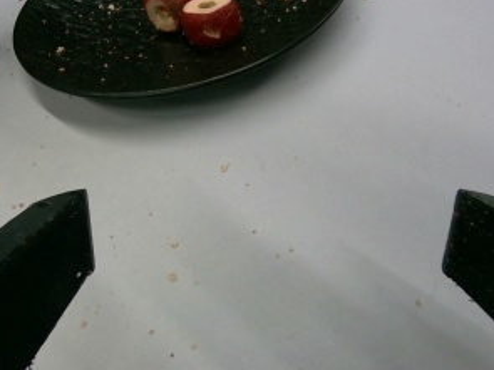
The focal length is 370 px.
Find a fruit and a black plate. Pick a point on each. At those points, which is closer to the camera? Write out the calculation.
Fruit: pixel (211, 15), depth: about 17.9 cm
Black plate: pixel (92, 49), depth: about 21.2 cm
Compare the depths: 17.9 < 21.2
Answer: fruit
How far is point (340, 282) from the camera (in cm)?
12.3
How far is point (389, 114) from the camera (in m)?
0.164
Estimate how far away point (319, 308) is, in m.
0.119
